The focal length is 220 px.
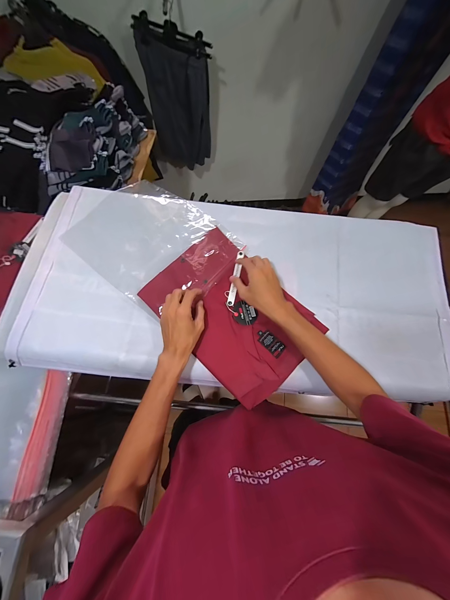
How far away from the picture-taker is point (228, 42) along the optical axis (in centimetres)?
104.4

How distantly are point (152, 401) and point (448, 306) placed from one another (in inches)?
26.46

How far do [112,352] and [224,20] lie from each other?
4.725 feet

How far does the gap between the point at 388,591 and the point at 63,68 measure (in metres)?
1.453

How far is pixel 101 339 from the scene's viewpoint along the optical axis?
1.612 feet

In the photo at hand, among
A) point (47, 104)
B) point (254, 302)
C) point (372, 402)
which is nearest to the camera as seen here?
point (372, 402)

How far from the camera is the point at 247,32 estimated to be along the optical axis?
102.1 centimetres

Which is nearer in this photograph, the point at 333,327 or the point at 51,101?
the point at 333,327

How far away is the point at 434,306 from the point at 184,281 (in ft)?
1.912

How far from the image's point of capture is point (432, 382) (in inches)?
19.17

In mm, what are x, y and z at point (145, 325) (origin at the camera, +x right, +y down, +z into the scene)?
(-181, 59, 510)

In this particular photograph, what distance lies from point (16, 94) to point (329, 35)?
4.212 feet

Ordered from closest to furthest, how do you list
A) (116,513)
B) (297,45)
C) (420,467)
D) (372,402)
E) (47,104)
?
1. (420,467)
2. (116,513)
3. (372,402)
4. (47,104)
5. (297,45)

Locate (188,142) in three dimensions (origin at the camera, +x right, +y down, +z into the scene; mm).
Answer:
(-194, -831, 1179)

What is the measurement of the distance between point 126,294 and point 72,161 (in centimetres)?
44.1

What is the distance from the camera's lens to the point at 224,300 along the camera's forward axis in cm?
51.5

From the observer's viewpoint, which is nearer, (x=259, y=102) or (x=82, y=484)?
(x=82, y=484)

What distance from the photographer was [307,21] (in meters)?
0.985

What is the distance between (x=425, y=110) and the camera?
78.0cm

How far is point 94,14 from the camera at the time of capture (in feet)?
3.059

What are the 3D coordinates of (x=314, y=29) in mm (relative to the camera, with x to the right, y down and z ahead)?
(400, -1213, 1004)

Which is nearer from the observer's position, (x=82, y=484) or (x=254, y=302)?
(x=254, y=302)

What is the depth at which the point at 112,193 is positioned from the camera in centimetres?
61.5
